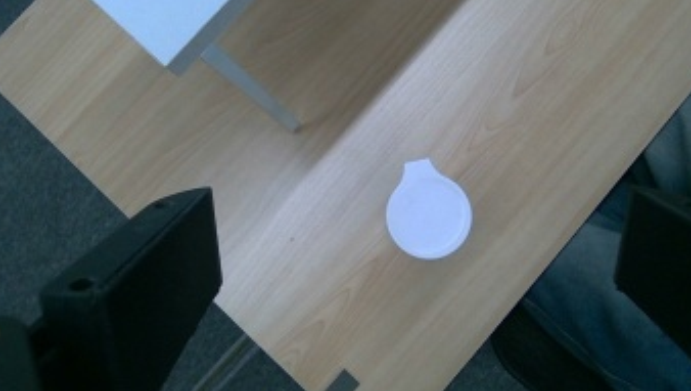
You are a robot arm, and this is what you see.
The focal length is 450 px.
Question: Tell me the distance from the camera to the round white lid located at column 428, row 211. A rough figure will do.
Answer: approx. 326mm

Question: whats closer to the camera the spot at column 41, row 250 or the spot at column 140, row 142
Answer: the spot at column 140, row 142

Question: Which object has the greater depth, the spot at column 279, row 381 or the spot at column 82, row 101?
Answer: the spot at column 279, row 381

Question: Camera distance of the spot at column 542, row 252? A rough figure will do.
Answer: approx. 435mm

